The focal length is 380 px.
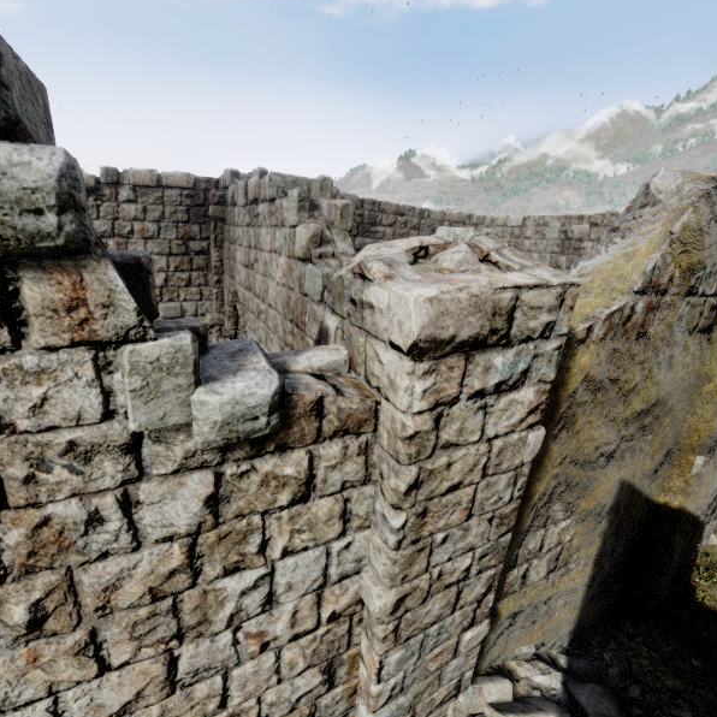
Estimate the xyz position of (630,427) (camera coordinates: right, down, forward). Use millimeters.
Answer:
(2997, 758, 4195)

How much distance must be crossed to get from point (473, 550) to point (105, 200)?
10846mm

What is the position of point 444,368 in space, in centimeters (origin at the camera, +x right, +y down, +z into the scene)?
(52, 6, 230)

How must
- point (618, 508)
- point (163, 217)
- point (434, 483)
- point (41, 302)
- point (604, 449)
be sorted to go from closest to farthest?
point (41, 302) → point (434, 483) → point (604, 449) → point (618, 508) → point (163, 217)

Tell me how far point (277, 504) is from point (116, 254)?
1.74m

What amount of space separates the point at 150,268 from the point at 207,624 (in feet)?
7.45

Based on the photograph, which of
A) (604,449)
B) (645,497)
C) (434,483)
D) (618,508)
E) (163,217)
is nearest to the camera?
(434,483)

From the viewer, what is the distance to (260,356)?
2430 millimetres

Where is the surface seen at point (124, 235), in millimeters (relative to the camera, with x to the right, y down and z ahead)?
(-5868, -3098, 9739)

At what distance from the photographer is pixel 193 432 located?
2057mm

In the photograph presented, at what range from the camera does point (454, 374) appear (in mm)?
2352

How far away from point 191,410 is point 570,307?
247 cm

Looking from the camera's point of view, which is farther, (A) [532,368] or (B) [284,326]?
(B) [284,326]

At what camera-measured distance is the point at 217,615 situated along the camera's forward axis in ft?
8.27

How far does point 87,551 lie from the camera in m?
2.04

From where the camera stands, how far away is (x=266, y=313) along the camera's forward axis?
6753 millimetres

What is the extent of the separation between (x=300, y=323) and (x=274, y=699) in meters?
3.79

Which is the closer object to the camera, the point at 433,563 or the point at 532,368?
the point at 532,368

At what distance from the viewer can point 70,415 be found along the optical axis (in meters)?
1.81

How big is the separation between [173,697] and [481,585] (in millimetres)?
2498

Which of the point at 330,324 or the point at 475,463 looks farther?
the point at 330,324

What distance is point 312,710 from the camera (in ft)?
10.9

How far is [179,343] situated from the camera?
1893 millimetres
